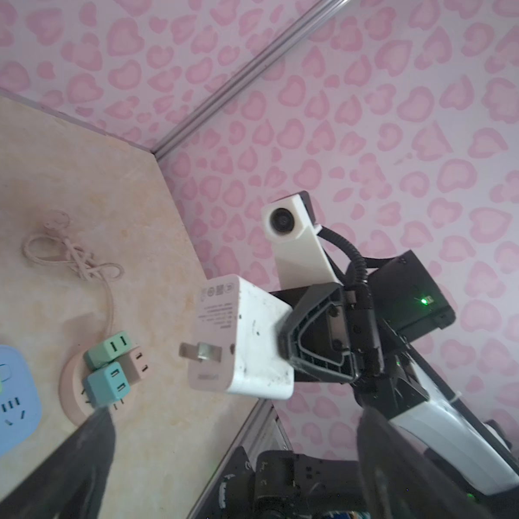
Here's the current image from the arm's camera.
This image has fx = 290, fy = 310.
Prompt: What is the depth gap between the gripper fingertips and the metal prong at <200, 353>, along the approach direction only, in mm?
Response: 44 mm

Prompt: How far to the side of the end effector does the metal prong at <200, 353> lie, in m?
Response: 0.014 m to the left

